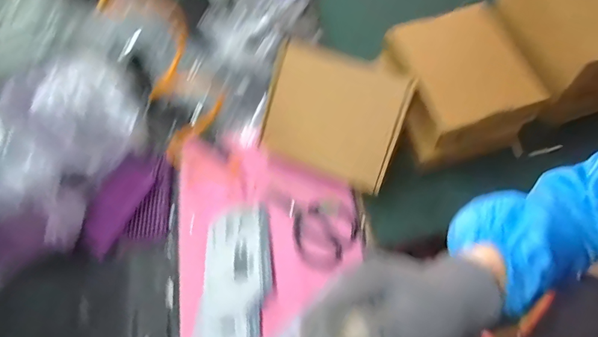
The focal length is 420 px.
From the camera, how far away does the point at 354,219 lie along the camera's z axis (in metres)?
0.661

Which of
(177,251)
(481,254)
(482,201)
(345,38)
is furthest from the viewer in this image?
(345,38)

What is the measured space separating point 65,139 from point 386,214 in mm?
498

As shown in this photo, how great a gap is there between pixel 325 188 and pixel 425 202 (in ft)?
0.522

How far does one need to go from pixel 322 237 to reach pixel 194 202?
222mm

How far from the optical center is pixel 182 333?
24.37 inches

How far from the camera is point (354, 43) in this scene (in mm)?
1468

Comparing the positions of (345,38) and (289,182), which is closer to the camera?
(289,182)

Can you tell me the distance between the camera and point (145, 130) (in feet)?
2.417

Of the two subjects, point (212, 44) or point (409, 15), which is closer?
point (212, 44)

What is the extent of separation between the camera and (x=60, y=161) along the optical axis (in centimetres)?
62.8

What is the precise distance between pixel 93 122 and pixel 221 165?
207mm

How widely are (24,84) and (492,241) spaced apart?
26.32 inches

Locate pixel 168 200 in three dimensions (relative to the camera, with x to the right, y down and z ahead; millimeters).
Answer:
(-219, 54, 719)

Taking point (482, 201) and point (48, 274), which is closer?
point (482, 201)

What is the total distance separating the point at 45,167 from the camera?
0.616 m

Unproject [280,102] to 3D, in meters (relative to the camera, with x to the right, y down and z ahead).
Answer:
(-0.029, -0.104, 0.669)

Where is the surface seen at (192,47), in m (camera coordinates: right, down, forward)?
(-0.185, -0.211, 0.753)

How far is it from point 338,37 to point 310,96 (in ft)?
2.923

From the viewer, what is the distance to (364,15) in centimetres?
137.3

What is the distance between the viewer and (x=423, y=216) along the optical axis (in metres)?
0.660

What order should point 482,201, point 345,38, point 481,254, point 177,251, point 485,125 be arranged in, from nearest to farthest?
point 481,254 < point 482,201 < point 485,125 < point 177,251 < point 345,38

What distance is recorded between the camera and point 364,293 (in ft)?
0.866
